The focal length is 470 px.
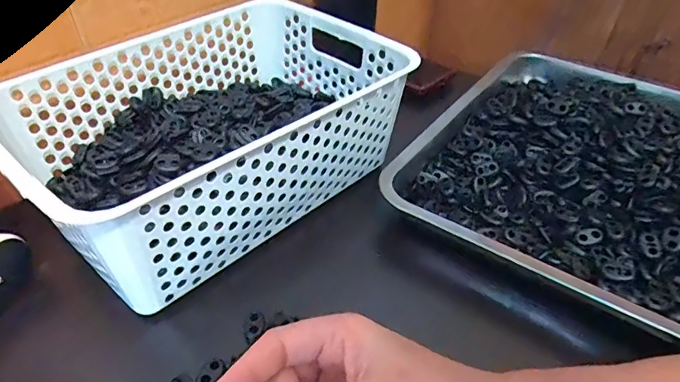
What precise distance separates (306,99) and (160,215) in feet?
0.804

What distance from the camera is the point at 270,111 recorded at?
0.479m

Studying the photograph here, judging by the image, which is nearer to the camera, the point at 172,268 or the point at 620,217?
the point at 172,268

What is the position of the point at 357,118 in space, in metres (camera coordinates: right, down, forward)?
(0.014, -0.059, 0.391)

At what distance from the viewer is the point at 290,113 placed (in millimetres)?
467

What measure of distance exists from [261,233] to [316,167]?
0.226 feet

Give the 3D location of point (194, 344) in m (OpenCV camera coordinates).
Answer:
(-0.110, 0.116, 0.352)

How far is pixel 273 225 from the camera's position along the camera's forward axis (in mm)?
385

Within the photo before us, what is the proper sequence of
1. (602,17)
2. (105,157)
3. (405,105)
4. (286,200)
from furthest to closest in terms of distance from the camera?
(602,17) → (405,105) → (105,157) → (286,200)

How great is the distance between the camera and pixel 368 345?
0.225 metres

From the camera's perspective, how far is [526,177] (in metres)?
0.443

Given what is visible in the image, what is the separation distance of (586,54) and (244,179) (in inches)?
38.31

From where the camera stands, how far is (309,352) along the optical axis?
22.6 cm

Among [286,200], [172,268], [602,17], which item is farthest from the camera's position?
[602,17]

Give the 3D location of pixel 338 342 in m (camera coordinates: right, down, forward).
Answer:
(-0.001, 0.073, 0.227)

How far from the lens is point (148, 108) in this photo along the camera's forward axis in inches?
18.06

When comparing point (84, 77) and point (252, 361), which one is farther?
point (84, 77)

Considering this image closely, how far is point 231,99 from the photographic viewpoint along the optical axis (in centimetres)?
48.3

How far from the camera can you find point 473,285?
0.379 m

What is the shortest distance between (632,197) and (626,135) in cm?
7.5

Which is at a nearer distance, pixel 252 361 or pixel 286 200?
pixel 252 361

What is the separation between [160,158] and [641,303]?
37.4cm

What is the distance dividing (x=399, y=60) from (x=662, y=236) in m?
0.257
